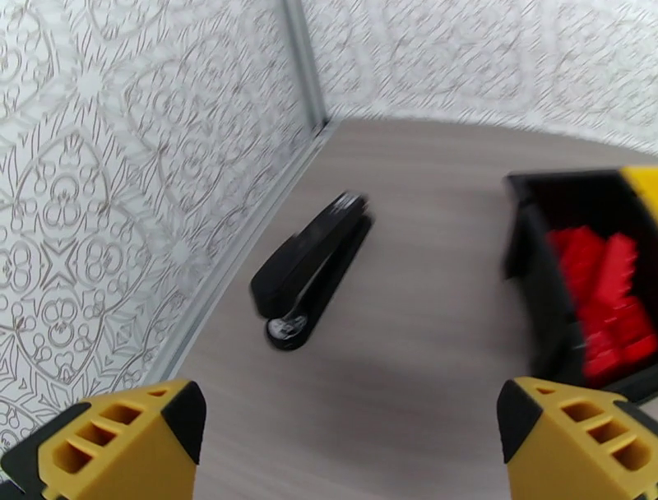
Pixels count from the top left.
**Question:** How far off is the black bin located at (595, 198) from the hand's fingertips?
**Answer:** The black bin located at (595, 198) is located 26 centimeters from the end effector's fingertips.

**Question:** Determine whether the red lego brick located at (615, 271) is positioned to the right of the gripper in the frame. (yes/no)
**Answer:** yes

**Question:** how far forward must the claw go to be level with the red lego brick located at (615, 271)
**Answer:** Only counting the approach direction, the red lego brick located at (615, 271) is forward of the fingertip plane by 8 centimeters.

